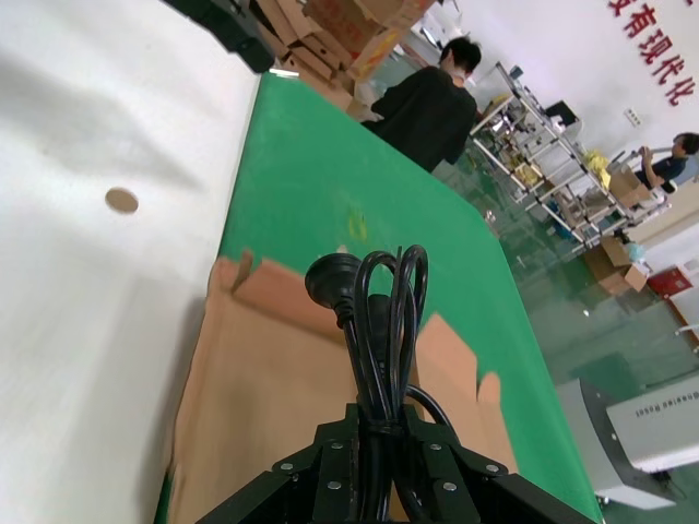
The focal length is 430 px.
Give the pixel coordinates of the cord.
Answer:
(377, 317)

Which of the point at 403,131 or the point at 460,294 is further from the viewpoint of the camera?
the point at 403,131

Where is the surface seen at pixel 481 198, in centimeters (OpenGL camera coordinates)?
(116.3, 59.9, -384.9)

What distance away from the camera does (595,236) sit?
496.6 centimetres

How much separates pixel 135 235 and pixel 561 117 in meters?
4.73

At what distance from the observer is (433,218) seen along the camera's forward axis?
0.76 m

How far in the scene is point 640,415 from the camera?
79.71 inches

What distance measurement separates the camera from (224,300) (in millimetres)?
358

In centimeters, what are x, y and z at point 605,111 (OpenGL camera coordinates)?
(284.3, 171.4, -474.7)

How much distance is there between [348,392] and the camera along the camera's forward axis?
402mm

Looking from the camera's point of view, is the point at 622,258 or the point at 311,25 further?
the point at 622,258

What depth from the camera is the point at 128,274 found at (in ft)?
1.08

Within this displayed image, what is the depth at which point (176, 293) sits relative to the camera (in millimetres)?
347

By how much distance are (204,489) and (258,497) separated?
0.21 metres

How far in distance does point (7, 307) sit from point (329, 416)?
24.7cm

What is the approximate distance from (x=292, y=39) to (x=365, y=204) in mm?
1096

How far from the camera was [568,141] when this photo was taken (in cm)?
422.9

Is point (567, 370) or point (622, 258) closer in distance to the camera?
point (567, 370)
